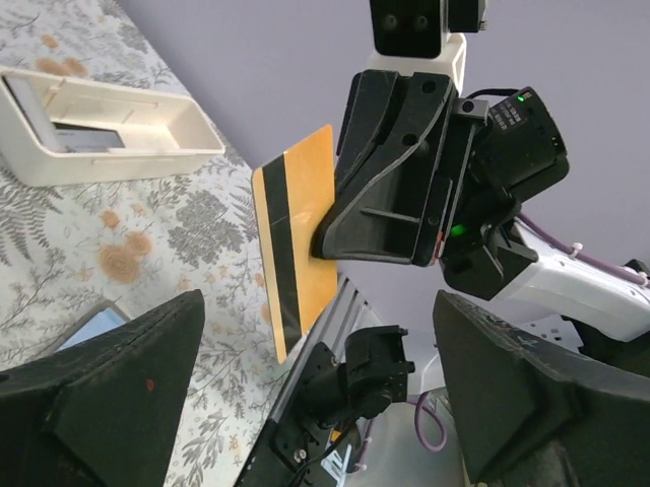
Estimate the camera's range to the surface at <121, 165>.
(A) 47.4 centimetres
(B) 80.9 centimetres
A

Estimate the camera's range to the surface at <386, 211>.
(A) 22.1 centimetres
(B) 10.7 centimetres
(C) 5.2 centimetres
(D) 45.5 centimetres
A

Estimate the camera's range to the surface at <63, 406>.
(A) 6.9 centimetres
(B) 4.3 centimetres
A

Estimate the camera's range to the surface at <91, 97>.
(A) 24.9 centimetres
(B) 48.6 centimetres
B

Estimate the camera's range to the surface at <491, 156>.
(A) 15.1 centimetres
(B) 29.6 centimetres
B

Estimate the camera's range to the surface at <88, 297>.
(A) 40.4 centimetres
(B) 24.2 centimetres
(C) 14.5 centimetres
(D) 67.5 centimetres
A

